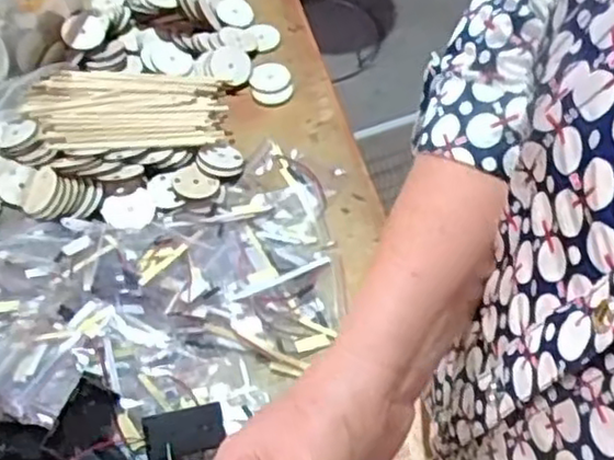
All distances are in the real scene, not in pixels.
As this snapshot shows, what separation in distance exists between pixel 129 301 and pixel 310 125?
274mm

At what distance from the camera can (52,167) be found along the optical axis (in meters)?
0.68

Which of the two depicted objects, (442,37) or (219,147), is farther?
(442,37)

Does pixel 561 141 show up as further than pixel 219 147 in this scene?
No

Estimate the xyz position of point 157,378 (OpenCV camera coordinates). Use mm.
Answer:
(-112, 111, 556)

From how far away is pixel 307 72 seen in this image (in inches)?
31.90

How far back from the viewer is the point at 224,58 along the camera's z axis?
31.26 inches

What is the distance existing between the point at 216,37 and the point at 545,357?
62.5cm

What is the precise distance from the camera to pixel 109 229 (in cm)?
64.1

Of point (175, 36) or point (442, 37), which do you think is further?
point (442, 37)

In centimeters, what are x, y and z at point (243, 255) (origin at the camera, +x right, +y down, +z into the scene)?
(-5.5, 2.2, 64.9)

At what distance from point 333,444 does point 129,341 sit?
0.30 m

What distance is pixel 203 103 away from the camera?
75.1cm

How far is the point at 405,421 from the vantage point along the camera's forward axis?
34.1cm

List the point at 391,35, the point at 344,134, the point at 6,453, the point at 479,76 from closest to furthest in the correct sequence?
the point at 479,76 → the point at 6,453 → the point at 344,134 → the point at 391,35

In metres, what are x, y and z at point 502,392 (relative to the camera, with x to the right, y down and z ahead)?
(0.078, 0.065, 0.303)

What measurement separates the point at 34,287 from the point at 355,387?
359 mm

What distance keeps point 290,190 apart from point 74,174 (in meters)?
0.20

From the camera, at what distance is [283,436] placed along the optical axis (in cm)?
32.2

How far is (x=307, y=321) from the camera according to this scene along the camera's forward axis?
2.036 ft

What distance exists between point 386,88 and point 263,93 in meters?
1.16

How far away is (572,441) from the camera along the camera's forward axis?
0.26 metres

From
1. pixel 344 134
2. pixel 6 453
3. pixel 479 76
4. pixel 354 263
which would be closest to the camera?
pixel 479 76
